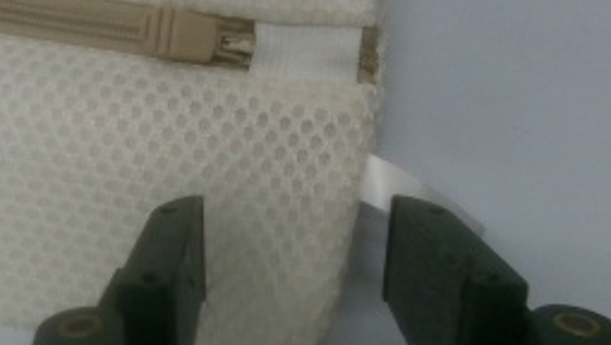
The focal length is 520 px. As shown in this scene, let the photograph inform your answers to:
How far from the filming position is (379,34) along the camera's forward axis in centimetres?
12.9

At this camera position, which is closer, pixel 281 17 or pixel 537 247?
pixel 281 17

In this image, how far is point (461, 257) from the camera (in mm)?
79

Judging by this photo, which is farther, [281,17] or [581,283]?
[581,283]

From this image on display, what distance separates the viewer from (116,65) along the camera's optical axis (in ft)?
0.36

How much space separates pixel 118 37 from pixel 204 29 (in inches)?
0.79

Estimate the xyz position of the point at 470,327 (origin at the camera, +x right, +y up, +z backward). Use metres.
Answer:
(0.023, -0.022, -0.074)

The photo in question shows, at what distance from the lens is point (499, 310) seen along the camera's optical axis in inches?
2.90

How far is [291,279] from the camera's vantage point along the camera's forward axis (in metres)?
0.12

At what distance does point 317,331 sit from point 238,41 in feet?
0.22

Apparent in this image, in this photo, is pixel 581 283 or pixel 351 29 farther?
pixel 581 283

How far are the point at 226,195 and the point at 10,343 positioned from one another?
7.5cm

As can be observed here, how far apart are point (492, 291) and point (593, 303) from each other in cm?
8.2

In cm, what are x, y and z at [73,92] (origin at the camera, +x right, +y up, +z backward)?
(-5.2, 1.8, -11.2)

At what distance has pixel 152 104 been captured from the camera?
0.365 feet

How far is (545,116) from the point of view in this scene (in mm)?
135

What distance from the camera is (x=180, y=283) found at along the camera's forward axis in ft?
0.25

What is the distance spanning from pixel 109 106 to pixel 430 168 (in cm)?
7.8

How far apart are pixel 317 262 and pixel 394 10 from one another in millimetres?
65

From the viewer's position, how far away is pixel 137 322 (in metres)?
0.07

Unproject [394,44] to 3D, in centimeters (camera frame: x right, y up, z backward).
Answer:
(2.1, 3.2, -13.4)
